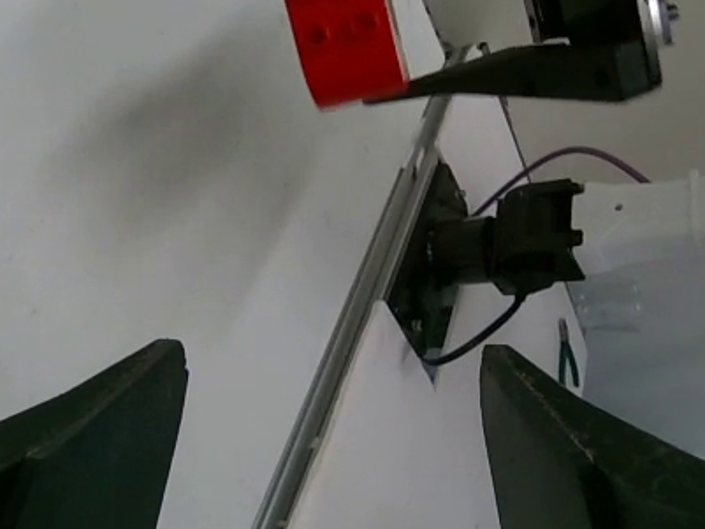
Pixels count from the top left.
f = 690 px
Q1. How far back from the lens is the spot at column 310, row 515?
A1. 46.6 cm

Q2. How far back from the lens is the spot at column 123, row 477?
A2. 11.2 cm

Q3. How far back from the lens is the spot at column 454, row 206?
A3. 71.0 cm

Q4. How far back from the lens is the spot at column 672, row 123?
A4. 82.2 cm

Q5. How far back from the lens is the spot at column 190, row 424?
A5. 38.8 cm

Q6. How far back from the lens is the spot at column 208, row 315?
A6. 40.7 cm

